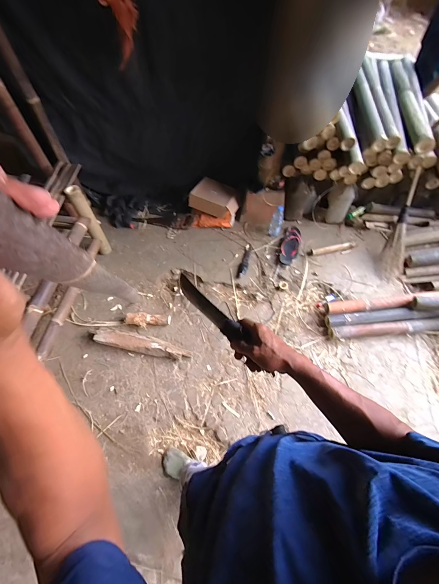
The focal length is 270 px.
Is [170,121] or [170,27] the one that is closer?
[170,27]

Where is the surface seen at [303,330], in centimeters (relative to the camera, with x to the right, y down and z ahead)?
(47.8, 21.8, 150.8)

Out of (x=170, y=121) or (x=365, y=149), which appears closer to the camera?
(x=365, y=149)

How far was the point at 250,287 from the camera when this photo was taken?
5.411 ft

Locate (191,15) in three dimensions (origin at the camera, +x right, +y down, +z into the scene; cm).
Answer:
(-12.1, -120.9, 116.0)

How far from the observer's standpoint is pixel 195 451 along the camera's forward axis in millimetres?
1239

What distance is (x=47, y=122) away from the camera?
1.481 meters

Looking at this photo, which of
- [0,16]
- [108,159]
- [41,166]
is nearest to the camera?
[0,16]

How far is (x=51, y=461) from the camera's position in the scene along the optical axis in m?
0.222

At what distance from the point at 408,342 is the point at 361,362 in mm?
305

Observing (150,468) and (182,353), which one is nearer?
(150,468)

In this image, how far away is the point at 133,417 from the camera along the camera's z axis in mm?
1292

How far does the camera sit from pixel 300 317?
5.054ft

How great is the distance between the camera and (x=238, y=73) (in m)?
1.296

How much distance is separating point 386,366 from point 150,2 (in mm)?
1998

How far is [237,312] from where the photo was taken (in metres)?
1.569

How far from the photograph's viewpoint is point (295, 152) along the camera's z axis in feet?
4.786

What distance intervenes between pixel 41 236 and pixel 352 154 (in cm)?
140.1

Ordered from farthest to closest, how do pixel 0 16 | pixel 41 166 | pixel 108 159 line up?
pixel 108 159 > pixel 41 166 > pixel 0 16

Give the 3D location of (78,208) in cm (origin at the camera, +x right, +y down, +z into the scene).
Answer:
(-76.8, -45.6, 144.4)

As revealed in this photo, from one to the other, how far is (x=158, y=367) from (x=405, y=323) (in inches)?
52.86

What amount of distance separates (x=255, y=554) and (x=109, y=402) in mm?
1301

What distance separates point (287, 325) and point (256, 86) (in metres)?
1.247
